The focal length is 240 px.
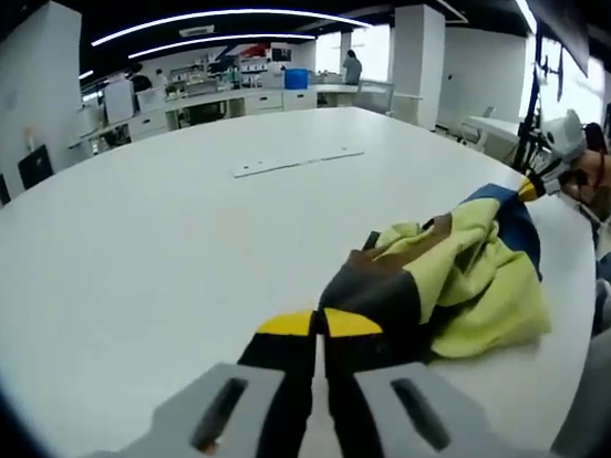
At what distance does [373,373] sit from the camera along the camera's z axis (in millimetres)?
63

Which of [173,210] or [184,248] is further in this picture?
[173,210]

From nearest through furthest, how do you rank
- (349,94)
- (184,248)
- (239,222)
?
1. (184,248)
2. (239,222)
3. (349,94)

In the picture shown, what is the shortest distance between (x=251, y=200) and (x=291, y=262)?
14.1 cm

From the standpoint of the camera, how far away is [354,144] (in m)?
0.56

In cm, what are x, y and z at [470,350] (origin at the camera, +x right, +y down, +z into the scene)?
(13.6, 10.5, 13.9)

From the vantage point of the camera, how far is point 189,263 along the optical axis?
0.777 feet

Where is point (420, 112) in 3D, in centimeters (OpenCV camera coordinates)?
(212.5, -214.5, 356.5)

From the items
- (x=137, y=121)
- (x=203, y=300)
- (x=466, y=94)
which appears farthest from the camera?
(x=466, y=94)

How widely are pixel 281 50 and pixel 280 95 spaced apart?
331.0cm

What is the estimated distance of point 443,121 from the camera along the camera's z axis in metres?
4.19

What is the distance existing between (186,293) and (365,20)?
6.68 metres

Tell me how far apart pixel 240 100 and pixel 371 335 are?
250.0cm

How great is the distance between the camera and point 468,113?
355.3 cm

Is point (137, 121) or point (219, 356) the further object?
point (137, 121)

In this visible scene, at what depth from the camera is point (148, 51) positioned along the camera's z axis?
12.141 feet

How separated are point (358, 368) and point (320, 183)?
0.34 m

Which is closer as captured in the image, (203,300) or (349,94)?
(203,300)

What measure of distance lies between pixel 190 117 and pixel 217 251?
316.6 centimetres

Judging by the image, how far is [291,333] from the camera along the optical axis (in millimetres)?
91

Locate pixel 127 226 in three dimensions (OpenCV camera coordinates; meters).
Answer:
(-0.278, 0.001, 0.288)

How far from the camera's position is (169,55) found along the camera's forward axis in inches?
168.69

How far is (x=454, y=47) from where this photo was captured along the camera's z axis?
10.111 ft
